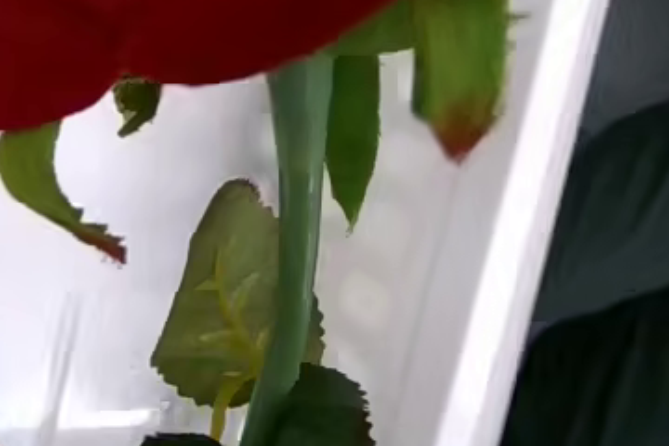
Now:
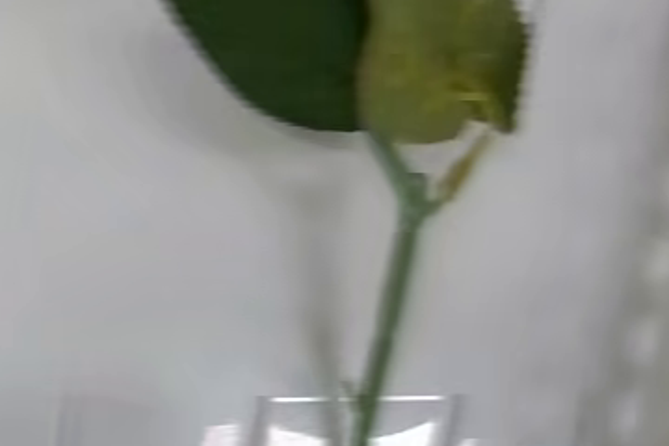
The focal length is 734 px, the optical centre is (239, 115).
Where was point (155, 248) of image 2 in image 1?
out of view
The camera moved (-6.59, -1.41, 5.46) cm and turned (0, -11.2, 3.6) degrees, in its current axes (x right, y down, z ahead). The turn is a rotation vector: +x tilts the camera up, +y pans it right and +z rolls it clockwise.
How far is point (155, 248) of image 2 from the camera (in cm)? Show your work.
Match in image 1: out of view, so can't triangulate
Depth by eye ~ 17.9 cm
